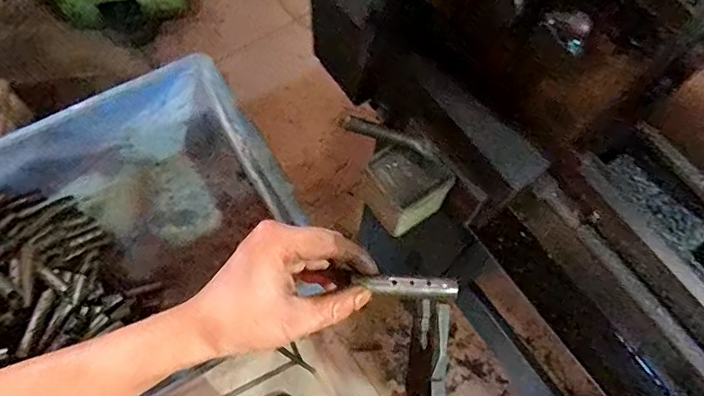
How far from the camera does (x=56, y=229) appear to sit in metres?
0.691

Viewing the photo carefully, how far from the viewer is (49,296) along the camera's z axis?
597 millimetres

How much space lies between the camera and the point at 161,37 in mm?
1676

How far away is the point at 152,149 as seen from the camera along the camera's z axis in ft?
2.460

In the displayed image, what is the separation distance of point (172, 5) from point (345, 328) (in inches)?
46.05

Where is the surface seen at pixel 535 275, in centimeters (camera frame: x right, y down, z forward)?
(25.1, 10.6, 68.4)

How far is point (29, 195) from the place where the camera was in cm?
67.6

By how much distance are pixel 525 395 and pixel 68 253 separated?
43.05 inches

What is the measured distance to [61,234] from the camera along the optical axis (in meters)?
0.690

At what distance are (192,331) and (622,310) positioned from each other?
1.860ft

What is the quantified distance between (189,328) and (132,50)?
1.625 meters

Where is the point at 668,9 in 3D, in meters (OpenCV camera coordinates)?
(0.220, -0.131, 0.347)

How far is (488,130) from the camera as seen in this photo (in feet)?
1.855

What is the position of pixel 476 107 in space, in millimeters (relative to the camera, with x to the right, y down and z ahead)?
(141, -103, 567)

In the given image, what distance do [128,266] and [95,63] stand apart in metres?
1.260

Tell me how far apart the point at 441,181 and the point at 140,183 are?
0.470 metres

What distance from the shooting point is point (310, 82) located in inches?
61.56

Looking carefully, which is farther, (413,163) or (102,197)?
(102,197)

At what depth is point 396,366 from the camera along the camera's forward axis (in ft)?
4.241

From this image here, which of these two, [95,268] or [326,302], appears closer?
[326,302]

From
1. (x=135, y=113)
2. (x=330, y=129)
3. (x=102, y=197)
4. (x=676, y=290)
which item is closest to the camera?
(x=676, y=290)

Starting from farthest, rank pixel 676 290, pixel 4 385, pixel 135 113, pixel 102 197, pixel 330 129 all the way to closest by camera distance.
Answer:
pixel 330 129, pixel 102 197, pixel 135 113, pixel 676 290, pixel 4 385

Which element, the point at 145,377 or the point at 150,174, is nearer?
the point at 145,377
